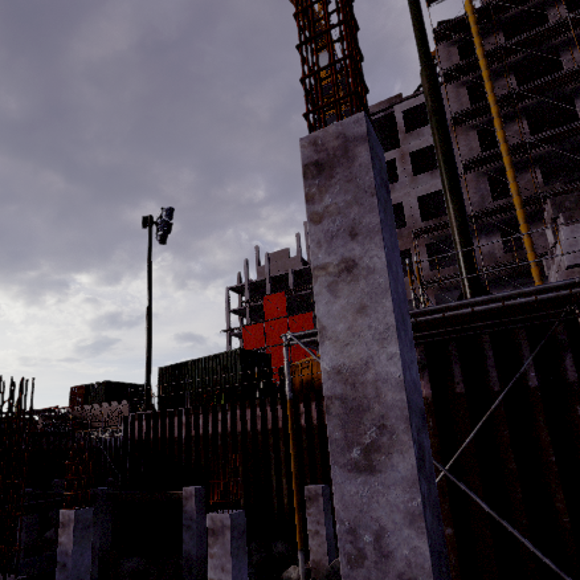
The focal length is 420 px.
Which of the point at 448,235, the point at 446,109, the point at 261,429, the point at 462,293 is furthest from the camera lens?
the point at 446,109

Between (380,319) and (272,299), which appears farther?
(272,299)

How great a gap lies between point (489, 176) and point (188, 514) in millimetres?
29658

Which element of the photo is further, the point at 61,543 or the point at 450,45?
the point at 450,45

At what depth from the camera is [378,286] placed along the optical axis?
320 cm

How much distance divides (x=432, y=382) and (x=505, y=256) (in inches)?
1028

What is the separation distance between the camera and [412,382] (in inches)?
124

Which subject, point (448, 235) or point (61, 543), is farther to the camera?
point (448, 235)

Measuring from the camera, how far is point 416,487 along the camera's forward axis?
8.81 feet

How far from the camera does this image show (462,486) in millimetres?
4933

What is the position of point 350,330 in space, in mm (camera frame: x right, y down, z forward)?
(450, 317, 3195)

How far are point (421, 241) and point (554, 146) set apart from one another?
10270 mm

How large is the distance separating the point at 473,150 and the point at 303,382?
78.9 ft

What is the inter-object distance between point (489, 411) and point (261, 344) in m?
56.7

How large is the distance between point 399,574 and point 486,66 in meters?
36.3

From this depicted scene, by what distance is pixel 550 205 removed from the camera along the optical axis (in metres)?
10.6

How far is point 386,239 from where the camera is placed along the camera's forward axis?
3371 mm

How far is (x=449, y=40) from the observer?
1428 inches

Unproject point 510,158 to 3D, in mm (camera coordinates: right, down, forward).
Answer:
(14333, -8419, 29193)

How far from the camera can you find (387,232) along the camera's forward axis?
3482mm

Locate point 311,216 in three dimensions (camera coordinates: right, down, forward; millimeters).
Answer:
(179, -599, 3637)

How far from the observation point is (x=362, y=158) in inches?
141

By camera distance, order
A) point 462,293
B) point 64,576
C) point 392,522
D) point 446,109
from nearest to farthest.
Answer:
1. point 392,522
2. point 462,293
3. point 64,576
4. point 446,109
